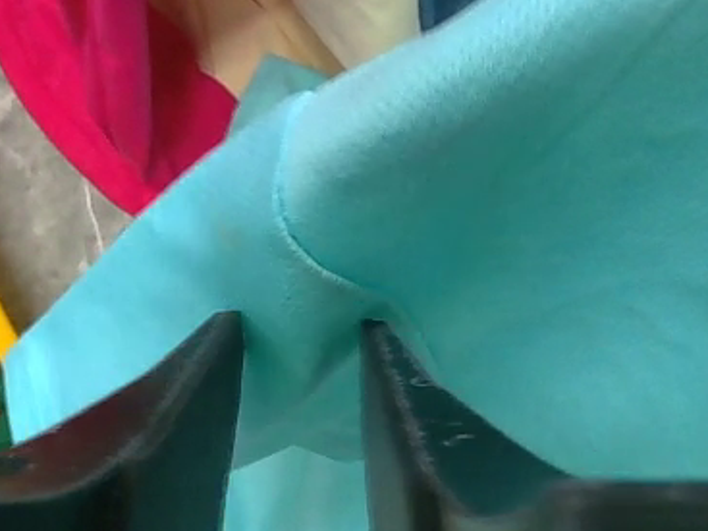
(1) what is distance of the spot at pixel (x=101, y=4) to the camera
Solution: approx. 32.8cm
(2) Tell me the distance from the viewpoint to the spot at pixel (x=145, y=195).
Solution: approx. 44.2cm
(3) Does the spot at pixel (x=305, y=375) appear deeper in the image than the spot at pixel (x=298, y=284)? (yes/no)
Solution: yes
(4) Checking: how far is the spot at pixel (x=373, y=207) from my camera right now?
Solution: approx. 11.5cm
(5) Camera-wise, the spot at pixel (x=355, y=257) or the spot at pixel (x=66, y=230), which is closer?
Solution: the spot at pixel (x=355, y=257)
